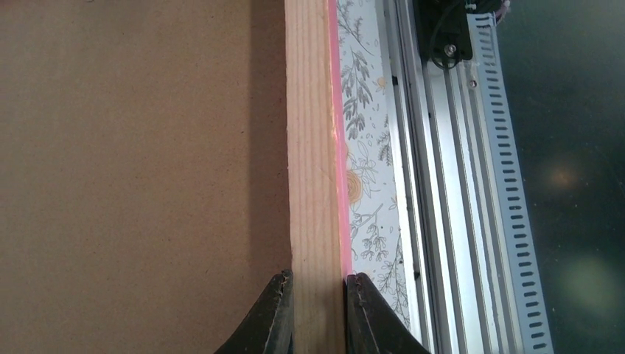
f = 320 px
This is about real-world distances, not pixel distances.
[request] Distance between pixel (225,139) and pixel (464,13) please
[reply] 15.9 in
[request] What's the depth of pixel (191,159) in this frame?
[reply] 5.8 in
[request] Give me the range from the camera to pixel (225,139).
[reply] 5.7 in
